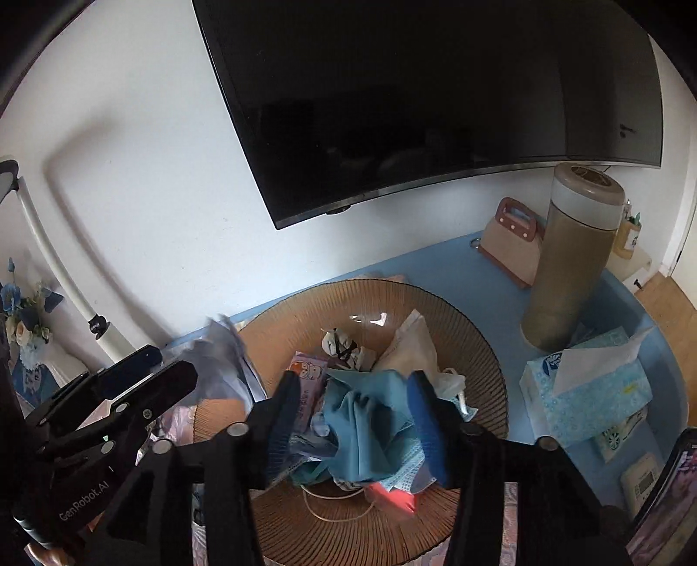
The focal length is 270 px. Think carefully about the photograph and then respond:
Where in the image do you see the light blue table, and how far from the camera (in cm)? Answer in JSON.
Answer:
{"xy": [458, 270], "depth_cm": 37.2}

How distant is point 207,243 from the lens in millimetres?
329

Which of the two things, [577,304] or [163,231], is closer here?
[577,304]

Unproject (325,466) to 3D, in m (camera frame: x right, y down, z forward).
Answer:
(-0.021, 0.132, 0.197)

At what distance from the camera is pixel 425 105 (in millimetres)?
184

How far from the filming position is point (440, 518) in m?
0.129

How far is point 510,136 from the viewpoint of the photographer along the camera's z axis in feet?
0.696

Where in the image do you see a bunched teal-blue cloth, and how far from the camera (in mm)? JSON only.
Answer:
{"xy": [366, 418], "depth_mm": 185}

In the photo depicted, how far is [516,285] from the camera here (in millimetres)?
322

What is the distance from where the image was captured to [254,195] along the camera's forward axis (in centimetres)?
30.6

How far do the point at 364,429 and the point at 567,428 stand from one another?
0.172m

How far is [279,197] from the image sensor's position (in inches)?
8.72

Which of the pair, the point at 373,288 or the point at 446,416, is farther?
the point at 373,288

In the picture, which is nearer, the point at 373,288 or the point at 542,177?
the point at 373,288

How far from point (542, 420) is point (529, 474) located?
0.176 metres

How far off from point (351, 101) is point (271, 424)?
0.231 metres

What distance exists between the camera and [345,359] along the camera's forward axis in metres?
0.271

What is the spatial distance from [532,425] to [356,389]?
181mm

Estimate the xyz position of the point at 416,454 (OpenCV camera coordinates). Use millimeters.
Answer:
(44, 99, 159)
